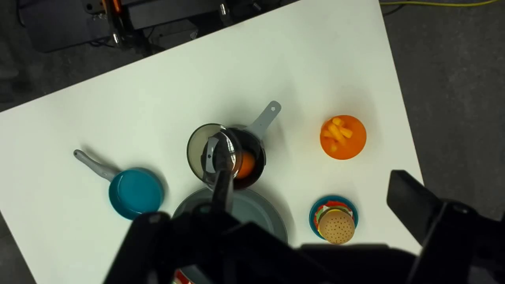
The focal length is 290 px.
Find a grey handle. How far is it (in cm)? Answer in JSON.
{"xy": [104, 170], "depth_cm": 60.6}
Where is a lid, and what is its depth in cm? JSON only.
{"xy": [214, 149], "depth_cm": 50.2}
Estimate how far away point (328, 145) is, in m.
0.51
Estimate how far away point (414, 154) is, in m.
0.57
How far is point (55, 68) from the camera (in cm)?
148.1
